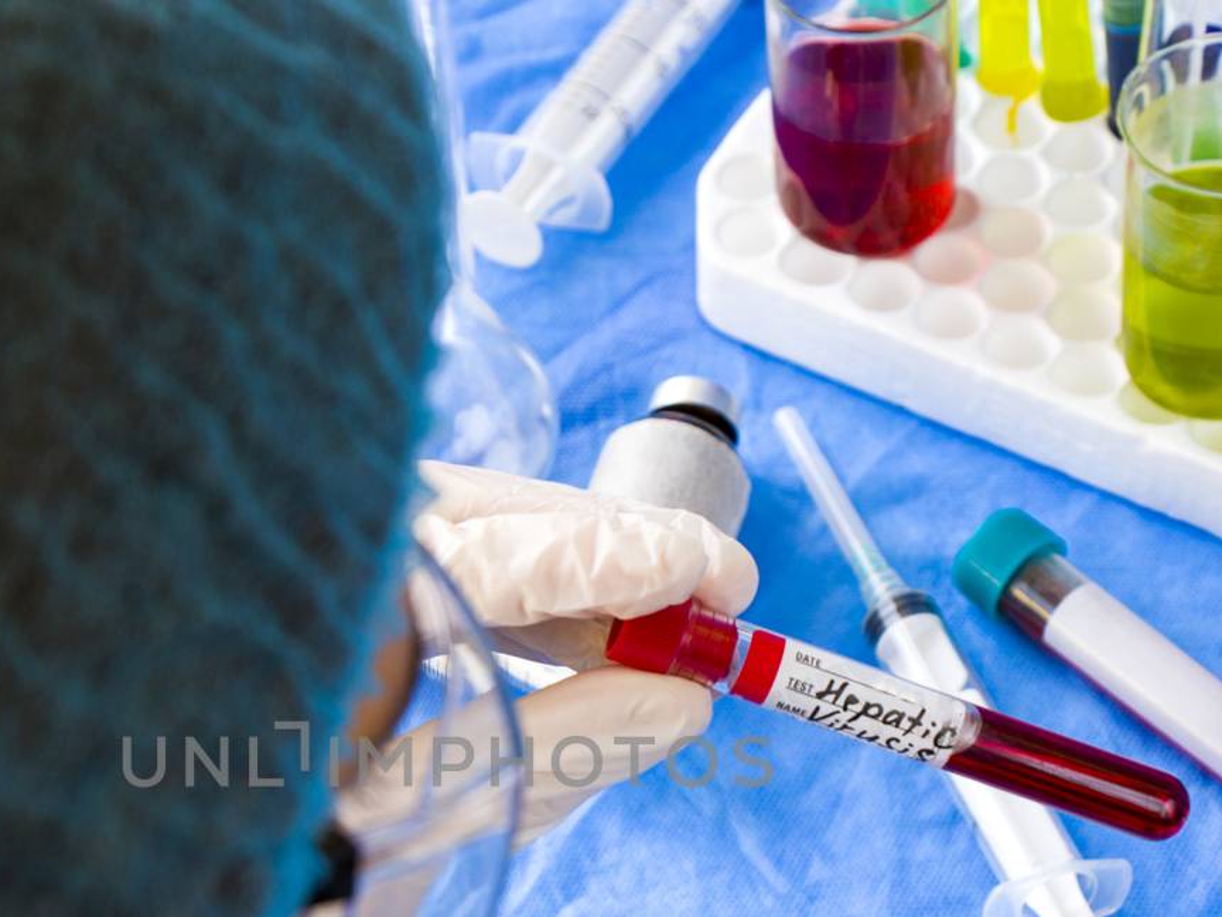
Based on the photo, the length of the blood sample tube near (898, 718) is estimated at 10.7 centimetres.
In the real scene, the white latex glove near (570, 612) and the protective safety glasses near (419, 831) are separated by 10.3 centimetres, point to point.
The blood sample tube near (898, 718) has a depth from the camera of 52.2 centimetres.
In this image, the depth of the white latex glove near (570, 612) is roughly 52.0 centimetres.
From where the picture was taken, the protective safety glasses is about 42.7 centimetres away.
